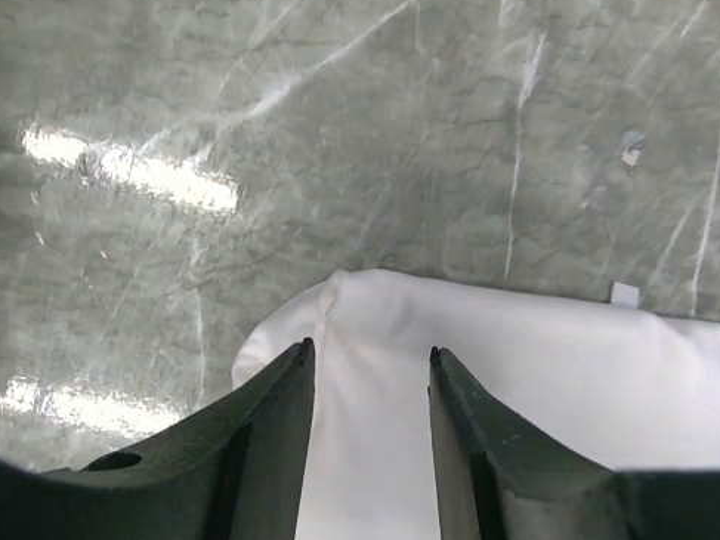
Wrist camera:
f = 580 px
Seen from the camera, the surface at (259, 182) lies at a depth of 23.3 centimeters.
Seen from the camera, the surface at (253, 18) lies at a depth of 22.6 centimeters.
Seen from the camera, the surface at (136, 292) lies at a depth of 23.1 centimeters.
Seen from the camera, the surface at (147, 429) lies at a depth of 23.8 centimeters.
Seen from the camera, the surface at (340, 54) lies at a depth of 23.2 centimeters.
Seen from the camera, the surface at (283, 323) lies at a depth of 23.6 centimeters.
